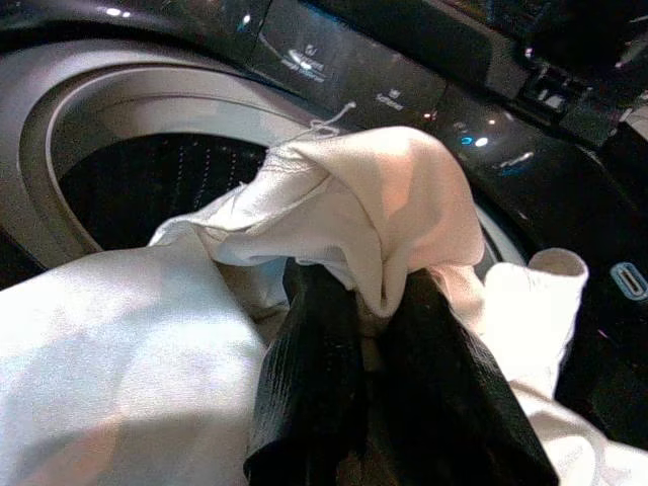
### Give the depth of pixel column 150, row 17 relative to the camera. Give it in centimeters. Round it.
Close to 36 cm.

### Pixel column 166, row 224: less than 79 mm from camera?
no

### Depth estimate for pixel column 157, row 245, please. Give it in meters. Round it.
It's roughly 0.11 m from the lens.

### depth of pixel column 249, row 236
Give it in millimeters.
Pixel column 249, row 236 sits about 94 mm away.

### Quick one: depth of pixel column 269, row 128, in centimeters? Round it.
Close to 48 cm.

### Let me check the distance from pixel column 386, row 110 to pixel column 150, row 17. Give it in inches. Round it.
Approximately 9 in.

